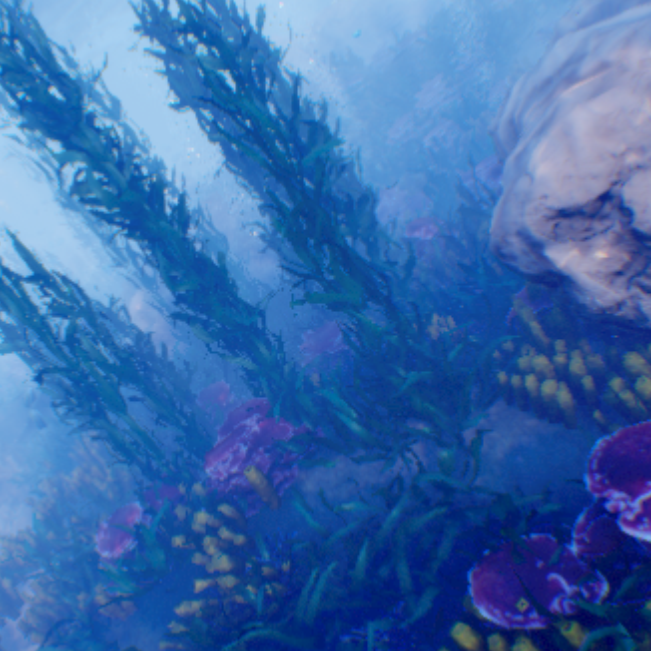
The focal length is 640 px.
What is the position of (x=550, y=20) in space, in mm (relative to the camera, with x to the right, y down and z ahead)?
(5957, -8376, 19129)

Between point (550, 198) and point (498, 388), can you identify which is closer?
point (550, 198)

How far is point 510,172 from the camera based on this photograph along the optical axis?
23.1 feet

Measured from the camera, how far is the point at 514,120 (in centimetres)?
774

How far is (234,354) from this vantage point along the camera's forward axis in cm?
926

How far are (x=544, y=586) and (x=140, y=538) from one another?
16.0 ft

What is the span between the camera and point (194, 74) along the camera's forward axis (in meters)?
9.55

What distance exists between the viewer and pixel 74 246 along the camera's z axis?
155 ft

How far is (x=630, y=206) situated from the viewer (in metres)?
6.16

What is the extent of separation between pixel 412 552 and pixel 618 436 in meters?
2.45

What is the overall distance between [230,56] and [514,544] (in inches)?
244

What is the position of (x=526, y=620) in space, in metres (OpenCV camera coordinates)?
(1.35, 2.06, 4.69)

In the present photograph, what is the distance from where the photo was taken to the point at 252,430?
7818 millimetres

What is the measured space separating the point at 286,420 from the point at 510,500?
3.48 metres

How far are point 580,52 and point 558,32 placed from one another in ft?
12.1

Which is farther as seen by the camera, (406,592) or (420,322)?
(420,322)

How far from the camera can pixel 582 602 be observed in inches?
173

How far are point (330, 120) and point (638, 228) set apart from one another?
1907 centimetres

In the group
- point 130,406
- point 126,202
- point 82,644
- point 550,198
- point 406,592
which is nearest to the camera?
point 406,592

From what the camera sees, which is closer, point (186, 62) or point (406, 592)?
point (406, 592)

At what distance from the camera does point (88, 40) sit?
46081mm

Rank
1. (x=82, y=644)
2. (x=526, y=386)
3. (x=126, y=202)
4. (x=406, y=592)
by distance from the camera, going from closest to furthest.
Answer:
(x=406, y=592) < (x=526, y=386) < (x=126, y=202) < (x=82, y=644)

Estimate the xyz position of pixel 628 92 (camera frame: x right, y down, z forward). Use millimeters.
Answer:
(2530, -1999, 6084)
